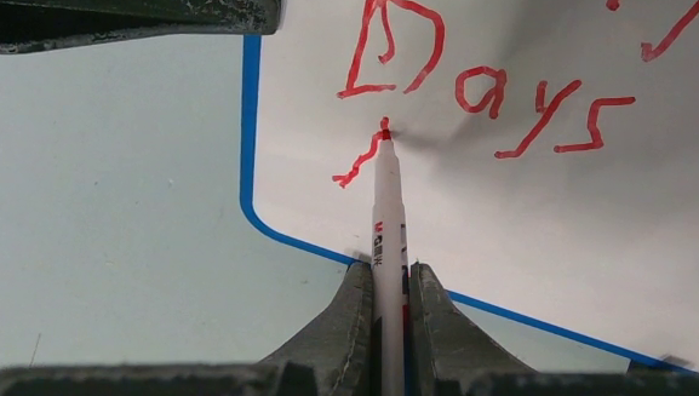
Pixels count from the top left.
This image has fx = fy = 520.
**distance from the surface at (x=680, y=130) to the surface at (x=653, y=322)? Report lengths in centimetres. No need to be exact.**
Roughly 10 centimetres.

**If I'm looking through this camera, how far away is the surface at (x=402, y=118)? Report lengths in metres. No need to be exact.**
About 0.17 metres from the camera.

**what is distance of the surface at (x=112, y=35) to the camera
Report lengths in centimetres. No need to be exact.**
Looks like 14 centimetres.

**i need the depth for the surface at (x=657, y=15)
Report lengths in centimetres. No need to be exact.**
13 centimetres.

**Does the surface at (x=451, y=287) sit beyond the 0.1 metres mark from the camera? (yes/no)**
Yes

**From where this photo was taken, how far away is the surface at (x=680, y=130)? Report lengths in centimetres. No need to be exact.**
About 15 centimetres from the camera.

